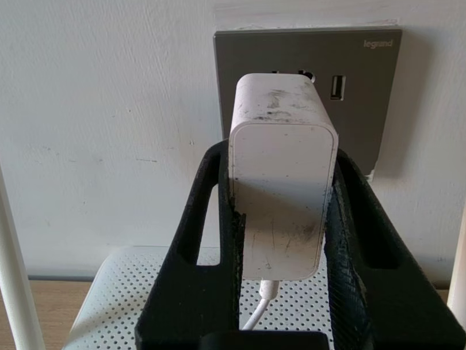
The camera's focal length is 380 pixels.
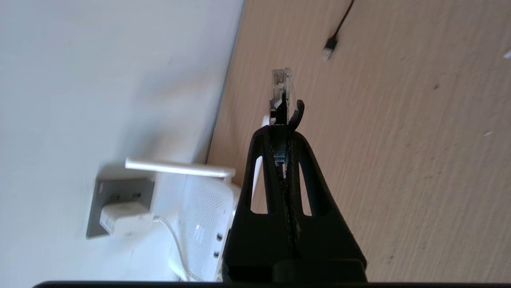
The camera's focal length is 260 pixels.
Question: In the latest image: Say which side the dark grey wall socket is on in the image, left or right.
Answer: left

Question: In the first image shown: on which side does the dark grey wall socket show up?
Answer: right

